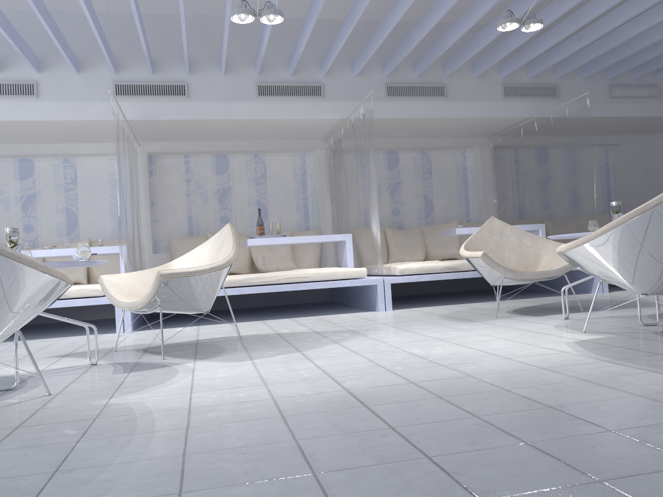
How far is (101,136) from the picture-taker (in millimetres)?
6245

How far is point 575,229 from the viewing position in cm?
597

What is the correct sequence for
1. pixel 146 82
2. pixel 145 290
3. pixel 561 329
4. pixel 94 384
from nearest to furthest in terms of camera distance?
1. pixel 94 384
2. pixel 561 329
3. pixel 145 290
4. pixel 146 82

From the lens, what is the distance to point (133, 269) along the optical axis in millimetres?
5330

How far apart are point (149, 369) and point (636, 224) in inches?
91.1

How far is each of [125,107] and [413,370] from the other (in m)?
4.53

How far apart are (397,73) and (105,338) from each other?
13.4 feet

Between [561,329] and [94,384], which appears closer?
[94,384]

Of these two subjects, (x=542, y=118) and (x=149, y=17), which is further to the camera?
(x=542, y=118)

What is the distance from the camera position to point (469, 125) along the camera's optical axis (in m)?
6.87

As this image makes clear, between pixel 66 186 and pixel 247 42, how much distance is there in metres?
2.70

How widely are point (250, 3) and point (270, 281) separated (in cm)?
283

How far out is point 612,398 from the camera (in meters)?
1.68

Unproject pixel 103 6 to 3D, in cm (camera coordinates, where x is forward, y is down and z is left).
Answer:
(556, -234, 221)

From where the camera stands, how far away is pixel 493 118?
6.59 metres

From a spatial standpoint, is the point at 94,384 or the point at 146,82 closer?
the point at 94,384

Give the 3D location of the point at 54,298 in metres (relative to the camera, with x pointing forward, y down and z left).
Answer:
(2.10, 0.18, 1.01)

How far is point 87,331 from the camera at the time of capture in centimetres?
304

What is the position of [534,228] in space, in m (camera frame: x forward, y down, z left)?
(6.34, -0.22, -2.24)

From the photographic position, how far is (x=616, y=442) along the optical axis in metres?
1.29

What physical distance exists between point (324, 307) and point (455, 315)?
1.96 m

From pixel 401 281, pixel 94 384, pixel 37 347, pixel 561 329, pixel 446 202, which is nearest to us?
pixel 94 384

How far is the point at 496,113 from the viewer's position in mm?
6539
